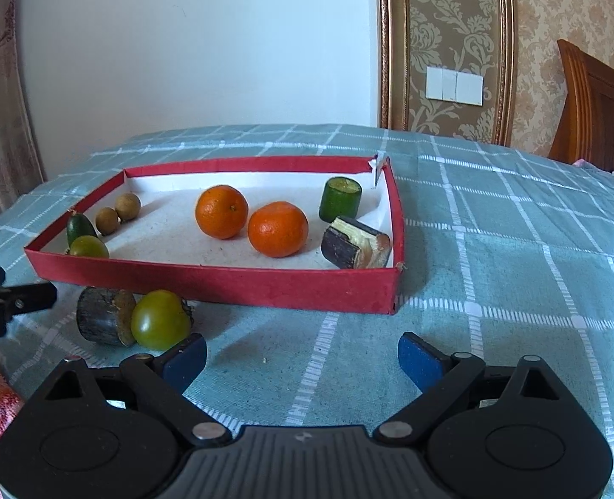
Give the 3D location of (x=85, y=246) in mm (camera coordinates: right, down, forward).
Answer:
(-175, -4, 207)

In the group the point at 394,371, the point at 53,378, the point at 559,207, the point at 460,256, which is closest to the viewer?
the point at 53,378

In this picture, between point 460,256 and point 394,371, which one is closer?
point 394,371

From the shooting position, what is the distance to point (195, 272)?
0.580 ft

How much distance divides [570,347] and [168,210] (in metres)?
0.371

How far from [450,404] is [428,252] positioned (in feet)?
0.615

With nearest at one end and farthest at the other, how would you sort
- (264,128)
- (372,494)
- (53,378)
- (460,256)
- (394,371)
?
(372,494), (53,378), (394,371), (460,256), (264,128)

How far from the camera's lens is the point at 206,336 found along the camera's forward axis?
17.4cm

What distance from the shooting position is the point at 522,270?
0.212 metres

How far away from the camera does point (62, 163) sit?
0.901m

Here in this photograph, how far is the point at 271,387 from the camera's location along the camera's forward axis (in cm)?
14.5

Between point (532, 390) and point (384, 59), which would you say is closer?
point (532, 390)

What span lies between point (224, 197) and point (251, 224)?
0.035m

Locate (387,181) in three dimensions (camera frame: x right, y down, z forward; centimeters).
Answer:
(7.5, -6.3, 28.3)

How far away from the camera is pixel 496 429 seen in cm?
4.9

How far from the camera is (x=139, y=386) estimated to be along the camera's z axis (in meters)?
0.068

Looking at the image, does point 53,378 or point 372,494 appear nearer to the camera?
point 372,494

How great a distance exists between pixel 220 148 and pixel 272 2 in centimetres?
53.4

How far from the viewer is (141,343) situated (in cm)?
15.3

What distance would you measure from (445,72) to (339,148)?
505 millimetres

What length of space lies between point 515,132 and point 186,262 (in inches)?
40.80

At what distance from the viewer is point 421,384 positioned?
10.9cm

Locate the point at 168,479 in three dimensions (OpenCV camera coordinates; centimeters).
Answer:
(-2.3, 3.8, 3.9)
